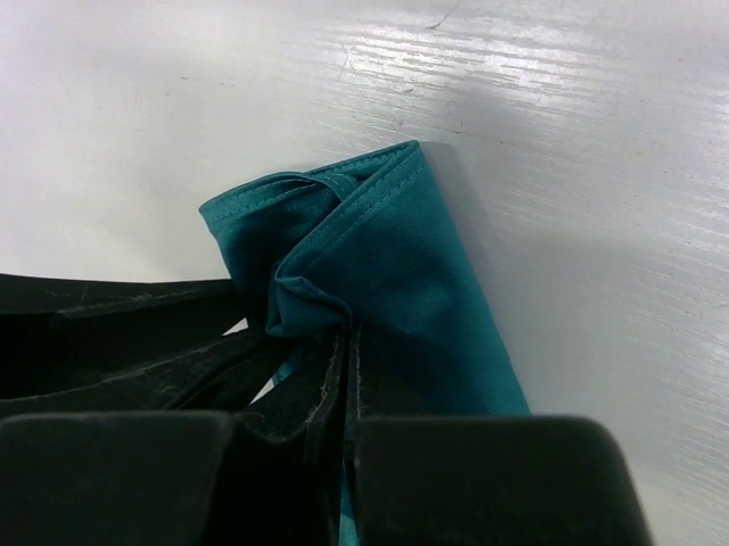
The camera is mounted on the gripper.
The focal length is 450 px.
In camera coordinates, the napkin at x=399, y=251 has a depth of 5.0 inches.
Comparing how far the spot at x=311, y=187 and the spot at x=613, y=272 are from the camera, the farther is the spot at x=311, y=187.
Measured in 3D, the distance from the napkin at x=399, y=251 to the spot at x=575, y=389 is 2.5 inches.
The spot at x=525, y=100 and the spot at x=706, y=428 are 3.7 inches apart.
